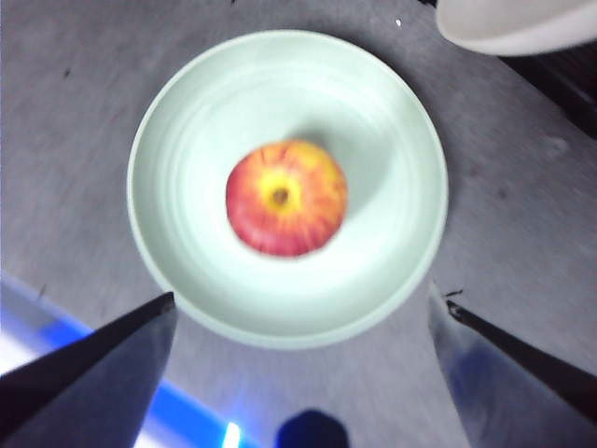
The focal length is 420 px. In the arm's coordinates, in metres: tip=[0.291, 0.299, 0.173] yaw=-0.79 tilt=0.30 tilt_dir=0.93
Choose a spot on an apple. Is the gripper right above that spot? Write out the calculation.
Apple: at (286, 189)
Going straight down, the gripper lands at: (312, 256)
Error right in the picture ≈ -0.014 m
Error up in the picture ≈ 0.037 m
Picture right, in the arm's axes = (cos(yaw), sin(yaw)) = (cos(-0.79), sin(-0.79)) = (0.704, -0.710)
Picture up, in the arm's axes = (-sin(yaw), cos(yaw)) = (0.710, 0.704)
Move = error right · picture right + error up · picture up = -0.014 · (0.704, -0.710) + 0.037 · (0.710, 0.704) = (0.016, 0.036) m
Target = tip + move = (0.291, 0.299) + (0.016, 0.036) = (0.307, 0.335) m
Length of the move = √(0.016² + 0.036²) = 0.039 m
Lined up (within 0.02 m)? 0.039 ≥ 0.02, so no
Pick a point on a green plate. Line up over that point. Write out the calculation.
Green plate: at (270, 86)
Going straight down, the gripper lands at: (312, 256)
Error right in the picture ≈ -0.031 m
Error up in the picture ≈ 0.104 m
Picture right, in the arm's axes = (cos(yaw), sin(yaw)) = (cos(-0.79), sin(-0.79)) = (0.704, -0.710)
Picture up, in the arm's axes = (-sin(yaw), cos(yaw)) = (0.710, 0.704)
Move = error right · picture right + error up · picture up = -0.031 · (0.704, -0.710) + 0.104 · (0.710, 0.704) = (0.052, 0.095) m
Target = tip + move = (0.291, 0.299) + (0.052, 0.095) = (0.343, 0.394) m
Length of the move = √(0.052² + 0.095²) = 0.108 m
Lined up to begin with (within 0.02 m)? 0.108 ≥ 0.02, so no
